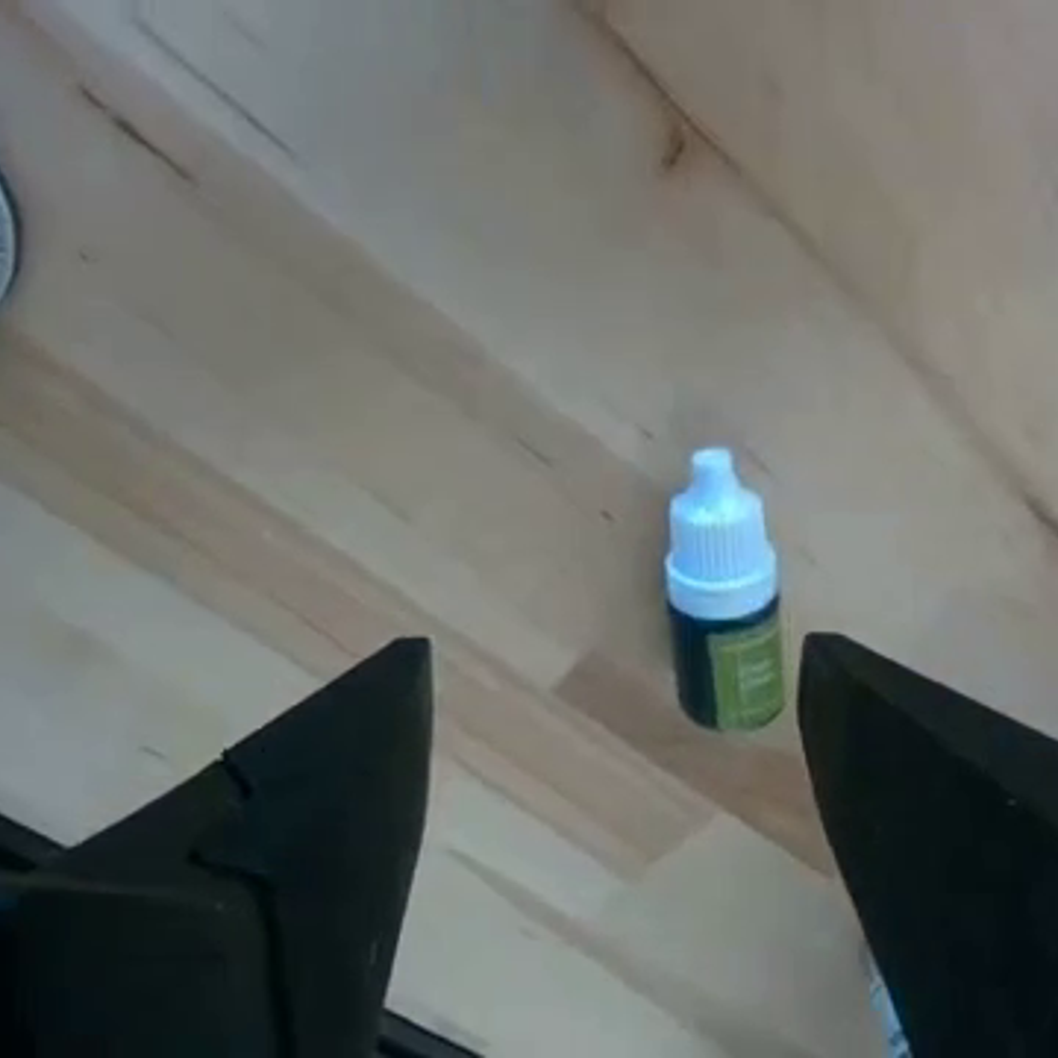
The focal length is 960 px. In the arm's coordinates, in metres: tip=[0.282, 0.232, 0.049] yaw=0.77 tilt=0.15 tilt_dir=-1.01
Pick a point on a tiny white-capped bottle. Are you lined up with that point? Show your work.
Tiny white-capped bottle: at (724, 624)
Where the gripper would land: (620, 475)
Error right in the image ≈ 0.017 m
Error up in the image ≈ -0.017 m
Image right, in the arm's axes = (cos(yaw), sin(yaw)) = (cos(0.77), sin(0.77)) = (0.718, 0.696)
Image up, in the arm's axes = (-sin(yaw), cos(yaw)) = (-0.696, 0.718)
Move = error right · image right + error up · image up = 0.017 · (0.718, 0.696) + (-0.017) · (-0.696, 0.718) = (0.024, 0.000) m
Target = tip + move = (0.282, 0.232) + (0.024, 0.000) = (0.306, 0.232) m
Length of the move = √(0.024² + 0.000²) = 0.024 m
Lined up (within 0.02 m)? 0.024 ≥ 0.02, so no
